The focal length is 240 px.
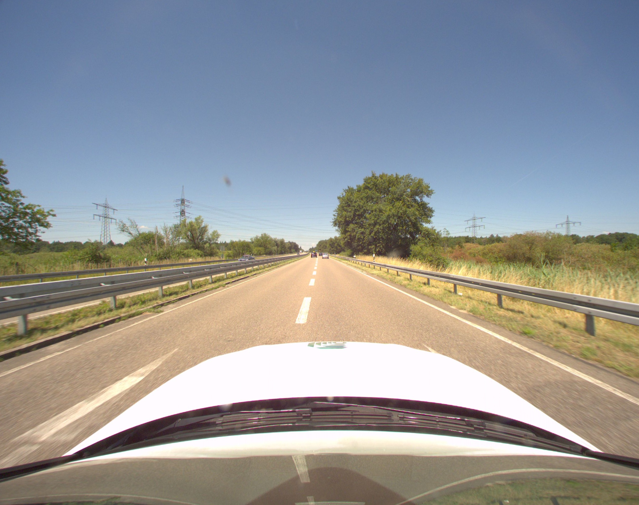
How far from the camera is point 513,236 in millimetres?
36068

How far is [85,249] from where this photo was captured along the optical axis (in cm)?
2685

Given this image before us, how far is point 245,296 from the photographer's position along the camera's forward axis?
8.64 meters

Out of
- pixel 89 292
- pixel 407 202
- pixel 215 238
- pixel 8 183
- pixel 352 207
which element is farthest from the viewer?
pixel 215 238

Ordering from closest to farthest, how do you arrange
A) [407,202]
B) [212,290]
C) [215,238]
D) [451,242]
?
1. [212,290]
2. [407,202]
3. [451,242]
4. [215,238]

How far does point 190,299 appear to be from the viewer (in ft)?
27.5

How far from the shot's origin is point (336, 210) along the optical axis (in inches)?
2081

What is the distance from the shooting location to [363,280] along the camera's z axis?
12.8 m

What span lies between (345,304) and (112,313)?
592 centimetres

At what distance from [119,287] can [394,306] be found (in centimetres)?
755

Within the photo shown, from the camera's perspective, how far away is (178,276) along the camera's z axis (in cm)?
919

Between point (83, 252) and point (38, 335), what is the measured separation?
31.9 metres

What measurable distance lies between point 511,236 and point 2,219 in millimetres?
55039

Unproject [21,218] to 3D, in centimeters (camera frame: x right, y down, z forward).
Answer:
(-2324, -248, 1834)

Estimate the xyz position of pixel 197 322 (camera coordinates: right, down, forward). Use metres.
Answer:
(-2.83, 1.58, 5.34)

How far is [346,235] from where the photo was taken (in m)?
43.6

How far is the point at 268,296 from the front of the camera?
857cm

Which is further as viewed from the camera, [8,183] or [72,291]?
[8,183]

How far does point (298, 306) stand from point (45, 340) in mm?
4905

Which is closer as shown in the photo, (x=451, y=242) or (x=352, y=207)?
(x=352, y=207)

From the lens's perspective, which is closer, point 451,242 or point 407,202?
point 407,202

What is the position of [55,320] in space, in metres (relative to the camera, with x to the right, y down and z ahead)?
(-6.06, 1.55, 5.40)

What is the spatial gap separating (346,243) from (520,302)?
38.8 m
